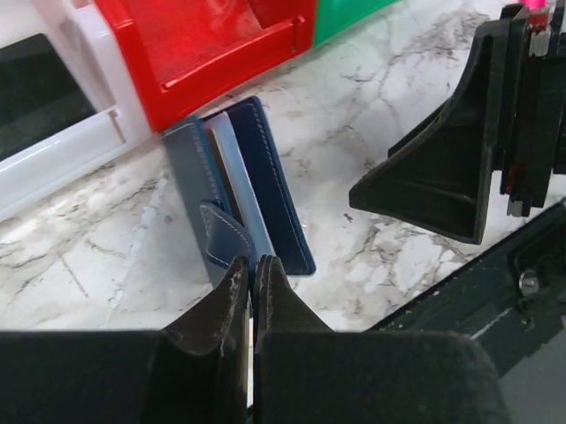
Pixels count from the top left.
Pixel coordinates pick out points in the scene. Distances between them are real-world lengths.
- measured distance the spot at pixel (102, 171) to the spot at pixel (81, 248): 2in
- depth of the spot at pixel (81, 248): 9in
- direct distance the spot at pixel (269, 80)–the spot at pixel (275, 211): 4in
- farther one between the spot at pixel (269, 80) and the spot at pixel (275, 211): the spot at pixel (269, 80)
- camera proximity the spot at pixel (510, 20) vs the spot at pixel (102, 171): the spot at pixel (510, 20)
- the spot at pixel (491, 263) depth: 15in
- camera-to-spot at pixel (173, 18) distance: 10in
